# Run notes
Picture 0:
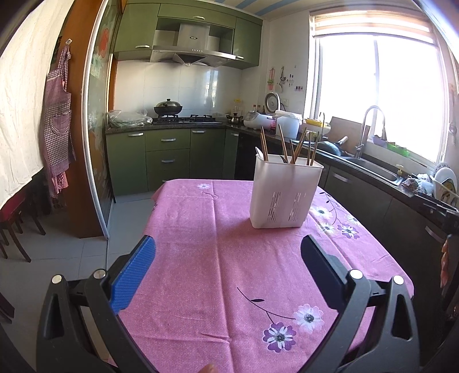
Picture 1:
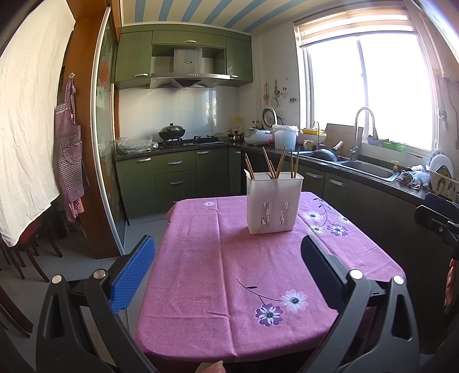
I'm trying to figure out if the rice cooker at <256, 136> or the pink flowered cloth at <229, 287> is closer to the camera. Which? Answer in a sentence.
For the rice cooker at <256, 136> versus the pink flowered cloth at <229, 287>, closer to the camera is the pink flowered cloth.

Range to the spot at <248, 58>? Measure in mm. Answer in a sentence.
The distance between the lens and the spot at <248, 58> is 1942 mm.

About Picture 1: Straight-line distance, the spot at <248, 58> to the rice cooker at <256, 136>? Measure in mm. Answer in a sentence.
distance from the spot at <248, 58> to the rice cooker at <256, 136> is roughly 1282 mm

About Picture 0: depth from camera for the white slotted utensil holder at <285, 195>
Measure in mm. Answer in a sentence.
Along the camera's viewing axis, the white slotted utensil holder at <285, 195> is 357 mm out.

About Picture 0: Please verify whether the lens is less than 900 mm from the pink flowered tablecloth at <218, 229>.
Yes.

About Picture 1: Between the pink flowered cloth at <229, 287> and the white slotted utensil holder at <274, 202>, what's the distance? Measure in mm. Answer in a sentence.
The segment joining the pink flowered cloth at <229, 287> and the white slotted utensil holder at <274, 202> has a length of 236 mm.

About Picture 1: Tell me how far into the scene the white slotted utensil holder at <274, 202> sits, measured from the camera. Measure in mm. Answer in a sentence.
The white slotted utensil holder at <274, 202> lies at roughly 440 mm from the camera.

